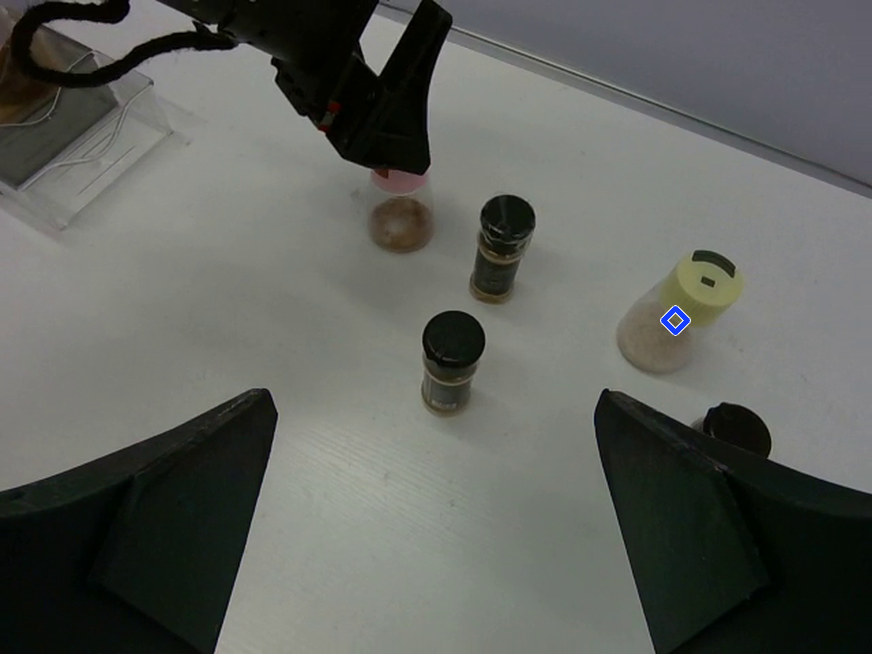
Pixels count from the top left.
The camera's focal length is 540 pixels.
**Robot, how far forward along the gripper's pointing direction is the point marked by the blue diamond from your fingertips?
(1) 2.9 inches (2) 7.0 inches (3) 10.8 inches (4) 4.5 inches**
2

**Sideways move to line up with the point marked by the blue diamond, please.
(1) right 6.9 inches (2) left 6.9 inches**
1

